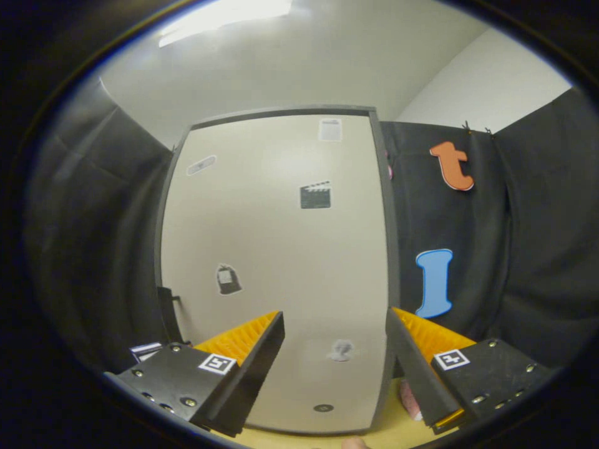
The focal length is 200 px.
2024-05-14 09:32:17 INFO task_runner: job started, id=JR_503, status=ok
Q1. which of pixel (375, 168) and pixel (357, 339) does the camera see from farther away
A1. Pixel (375, 168) is farther.

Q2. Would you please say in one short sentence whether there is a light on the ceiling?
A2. Yes, there is a bright light on the ceiling.

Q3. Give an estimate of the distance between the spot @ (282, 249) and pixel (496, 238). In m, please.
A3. Close to 0.903 m.

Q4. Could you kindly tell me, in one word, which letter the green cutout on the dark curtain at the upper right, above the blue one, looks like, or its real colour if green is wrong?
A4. Orange

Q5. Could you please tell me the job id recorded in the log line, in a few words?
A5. The id is JR_503.

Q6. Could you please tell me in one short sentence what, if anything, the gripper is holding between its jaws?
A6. The gripper is not holding anything between its jaws.

